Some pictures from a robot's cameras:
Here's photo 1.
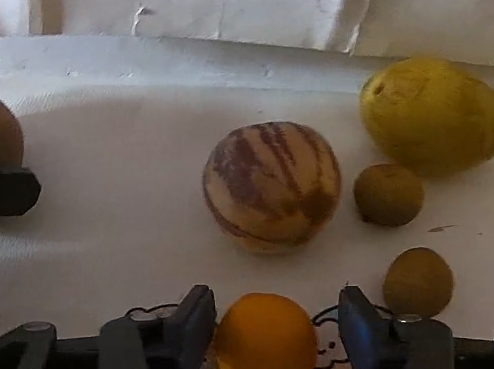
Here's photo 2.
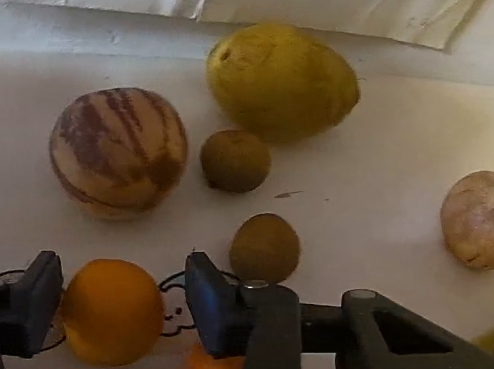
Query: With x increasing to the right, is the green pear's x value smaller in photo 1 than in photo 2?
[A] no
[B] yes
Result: A
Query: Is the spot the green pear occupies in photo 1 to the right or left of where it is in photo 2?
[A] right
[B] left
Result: A
